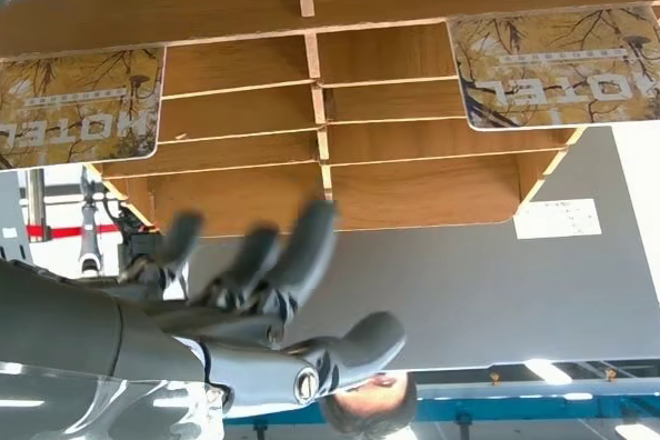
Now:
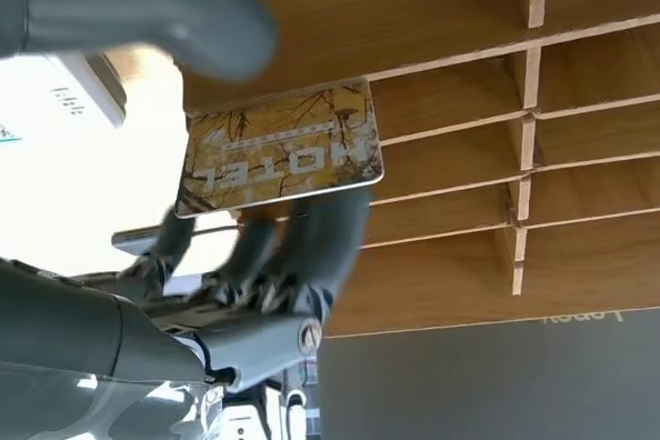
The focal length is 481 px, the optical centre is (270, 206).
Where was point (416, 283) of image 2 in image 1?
[252, 196]
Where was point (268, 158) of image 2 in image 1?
[64, 120]
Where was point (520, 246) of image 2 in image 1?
[326, 177]
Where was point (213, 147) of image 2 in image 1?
[18, 100]
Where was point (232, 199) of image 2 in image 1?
[28, 160]
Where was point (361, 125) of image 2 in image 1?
[148, 96]
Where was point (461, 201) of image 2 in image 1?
[279, 137]
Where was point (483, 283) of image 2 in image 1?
[307, 199]
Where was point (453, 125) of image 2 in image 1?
[252, 85]
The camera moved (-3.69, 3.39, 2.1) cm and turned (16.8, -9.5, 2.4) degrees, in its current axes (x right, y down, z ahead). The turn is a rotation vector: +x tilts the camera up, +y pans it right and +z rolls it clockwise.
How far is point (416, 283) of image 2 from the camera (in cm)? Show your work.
Match in image 1: (252, 196)
Lens distortion: small
Without the rotation = (252, 196) rotated by (-16.8, 9.5, -2.4) degrees = (336, 340)
Parallax in x = 336 - 416 = -80 px
Pixels from centre = 336 - 270 = 66 px
Depth = (focal length * move right - pixels from centre * move ahead) / parallax = (481 * (-3.69) - 66 * 2.1) / (-80) = (-1774.89 - 138.6) / (-80) = -1913.49 / (-80) = 23.9 cm
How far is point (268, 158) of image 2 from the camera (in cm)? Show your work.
Match in image 1: (64, 120)
Lens distortion: small
Without the rotation = (64, 120) rotated by (-16.8, 9.5, -2.4) degrees = (154, 270)
Parallax in x = 154 - 268 = -114 px
Pixels from centre = 154 - 270 = -116 px
Depth = (focal length * move right - pixels from centre * move ahead) / parallax = (481 * (-3.69) - (-116) * 2.1) / (-114) = (-1774.89 - (-243.6)) / (-114) = -1531.29 / (-114) = 13.4 cm
